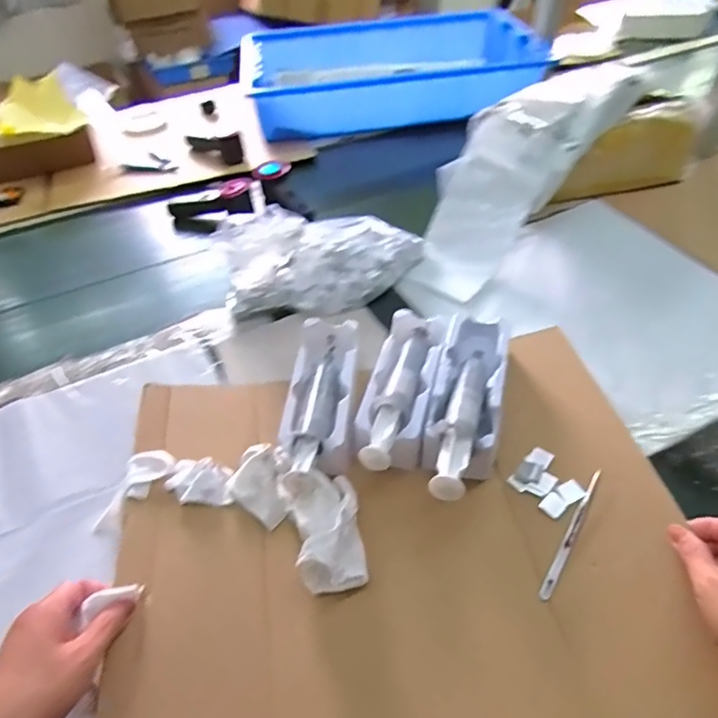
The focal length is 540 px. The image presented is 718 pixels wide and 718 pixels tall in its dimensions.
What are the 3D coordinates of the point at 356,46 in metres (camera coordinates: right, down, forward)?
(-0.007, -0.810, 1.387)

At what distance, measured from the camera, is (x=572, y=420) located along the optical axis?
56.5cm

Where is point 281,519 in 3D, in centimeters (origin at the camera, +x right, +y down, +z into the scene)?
(-7.5, 15.5, 51.8)

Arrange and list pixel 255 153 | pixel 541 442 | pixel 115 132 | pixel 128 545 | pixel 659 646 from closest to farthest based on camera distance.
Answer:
pixel 659 646
pixel 128 545
pixel 541 442
pixel 255 153
pixel 115 132

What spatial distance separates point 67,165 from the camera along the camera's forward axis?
1.13 metres

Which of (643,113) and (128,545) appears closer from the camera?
(128,545)

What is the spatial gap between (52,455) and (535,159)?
0.73m

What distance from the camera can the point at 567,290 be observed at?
774 mm

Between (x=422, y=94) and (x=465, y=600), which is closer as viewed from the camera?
(x=465, y=600)

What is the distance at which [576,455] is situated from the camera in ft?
1.77

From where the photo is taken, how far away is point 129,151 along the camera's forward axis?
3.909 ft

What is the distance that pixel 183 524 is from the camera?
506 mm

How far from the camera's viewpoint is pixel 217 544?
1.631ft

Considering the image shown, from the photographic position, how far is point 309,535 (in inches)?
18.53

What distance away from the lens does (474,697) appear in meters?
0.42

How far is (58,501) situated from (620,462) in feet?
1.86

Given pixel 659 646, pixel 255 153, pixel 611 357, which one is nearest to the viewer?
pixel 659 646

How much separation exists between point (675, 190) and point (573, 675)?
2.686ft

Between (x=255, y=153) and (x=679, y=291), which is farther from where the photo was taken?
(x=255, y=153)

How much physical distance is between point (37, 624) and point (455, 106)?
1.12 metres

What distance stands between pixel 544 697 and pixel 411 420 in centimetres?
25.4

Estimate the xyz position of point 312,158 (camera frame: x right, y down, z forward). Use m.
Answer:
(-0.092, -0.400, 1.070)

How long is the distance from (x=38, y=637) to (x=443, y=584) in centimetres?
31.8
